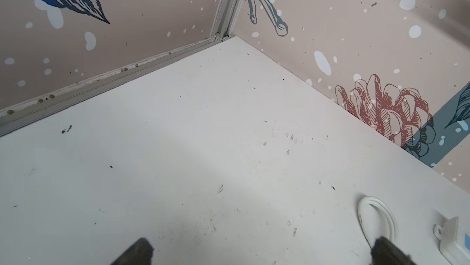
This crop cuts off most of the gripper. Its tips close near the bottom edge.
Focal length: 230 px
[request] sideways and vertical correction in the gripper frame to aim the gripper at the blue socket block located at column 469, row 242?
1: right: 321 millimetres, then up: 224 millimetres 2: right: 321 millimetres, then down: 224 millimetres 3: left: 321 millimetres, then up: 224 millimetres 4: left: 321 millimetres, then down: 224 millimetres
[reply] 2
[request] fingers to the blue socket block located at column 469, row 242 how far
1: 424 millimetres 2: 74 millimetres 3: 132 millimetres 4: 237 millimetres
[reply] 1
